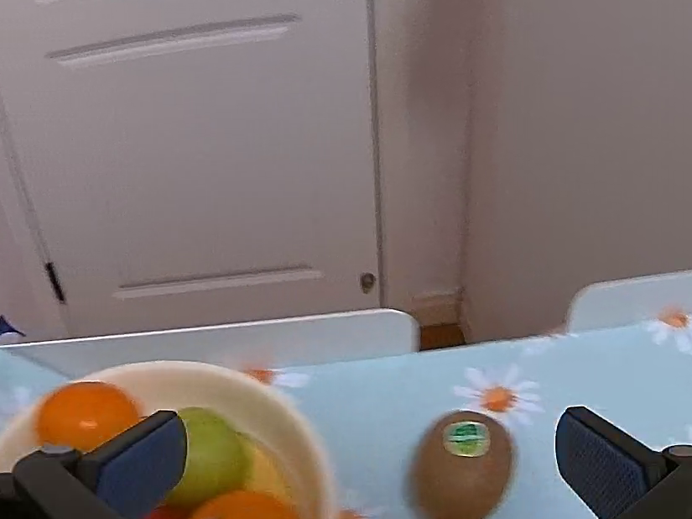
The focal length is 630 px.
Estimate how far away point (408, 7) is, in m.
1.08
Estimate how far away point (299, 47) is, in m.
1.11
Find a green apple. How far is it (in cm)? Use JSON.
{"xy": [218, 457], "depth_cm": 27.7}
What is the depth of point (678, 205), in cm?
54.0
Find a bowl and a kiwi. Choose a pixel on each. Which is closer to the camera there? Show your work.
Bowl: pixel (260, 411), depth ≈ 32.6 cm
Kiwi: pixel (465, 453), depth ≈ 28.8 cm
Depths: 28.8 < 32.6
Answer: kiwi
